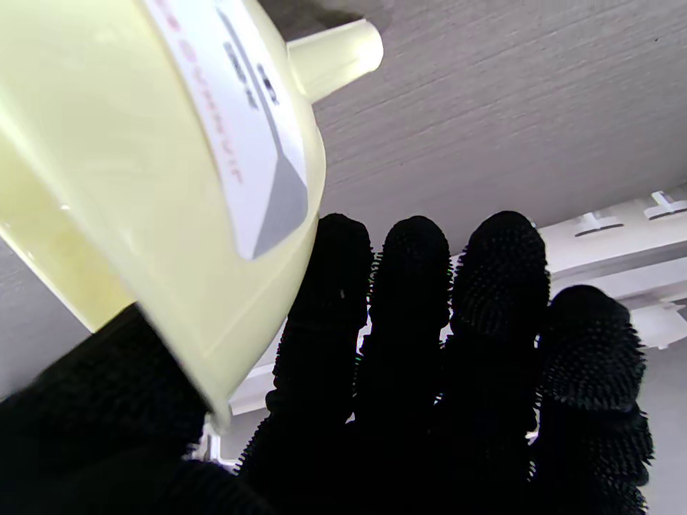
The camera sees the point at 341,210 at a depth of 262 millimeters.
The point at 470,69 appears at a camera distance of 162 millimeters.
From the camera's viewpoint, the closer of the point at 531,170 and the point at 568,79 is the point at 568,79.
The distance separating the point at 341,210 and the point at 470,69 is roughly 123 millimeters.
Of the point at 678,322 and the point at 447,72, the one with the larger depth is the point at 678,322.
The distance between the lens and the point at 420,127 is 193 millimeters.
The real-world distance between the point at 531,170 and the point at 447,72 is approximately 132 millimeters.
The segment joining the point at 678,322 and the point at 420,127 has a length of 302 millimeters.
